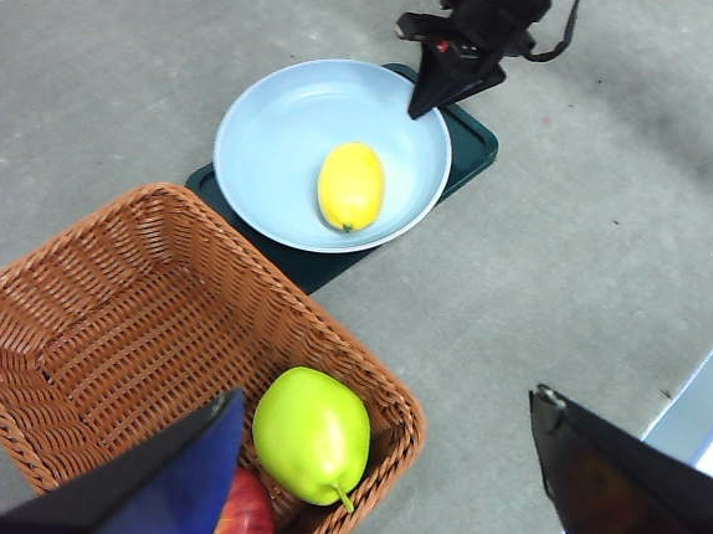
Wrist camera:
For the longest reach from an image edge to the brown wicker basket at <147, 312>, should the arm enter from the left or right edge?
A) right B) left
=> A)
Of the two upright gridlines in a rule-of-thirds overlay, which one, left or right, is more distant from the brown wicker basket at <147, 312>?
A) right B) left
=> A)
